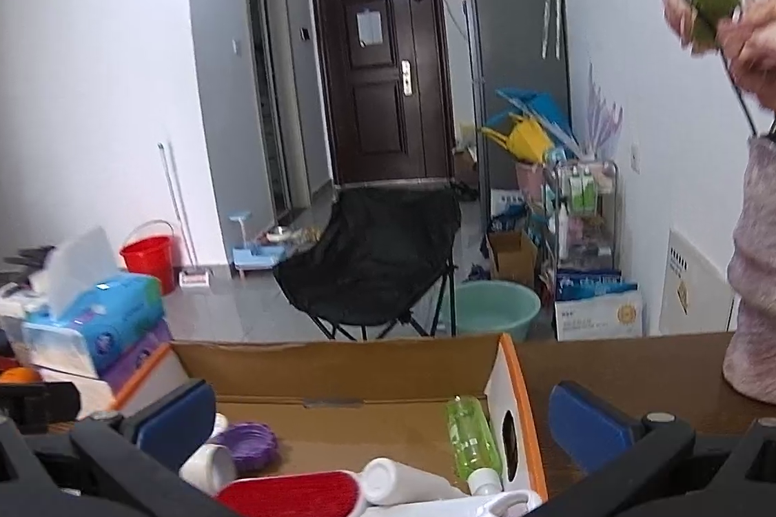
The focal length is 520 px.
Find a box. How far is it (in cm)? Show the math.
Position in the image: (514, 255)
Edges: (491, 261), (537, 258)
Apparent size = √((537 − 491)² + (261 − 258)²) = 46 px
Real size ≈ 20.0 cm
Depth = focal length × real size ÷ apparent size = 520 × 20.0 ÷ 46 = 226.1 cm
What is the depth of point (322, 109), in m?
4.59
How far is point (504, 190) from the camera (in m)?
2.93
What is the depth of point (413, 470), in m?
0.29
